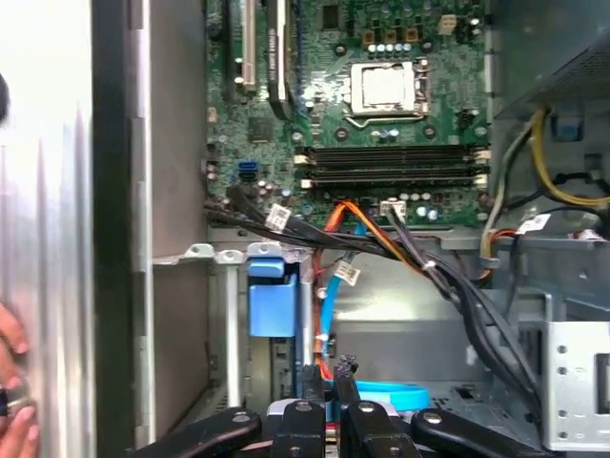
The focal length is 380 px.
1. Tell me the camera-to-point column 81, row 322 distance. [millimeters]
364 mm
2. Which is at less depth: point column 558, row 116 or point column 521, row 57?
point column 521, row 57
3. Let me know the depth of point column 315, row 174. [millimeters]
320 mm
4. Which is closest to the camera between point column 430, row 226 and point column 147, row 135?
point column 147, row 135
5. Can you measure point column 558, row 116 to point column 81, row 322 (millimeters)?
479 mm
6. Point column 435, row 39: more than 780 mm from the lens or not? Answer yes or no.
no
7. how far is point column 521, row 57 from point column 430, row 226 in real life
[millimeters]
145 mm
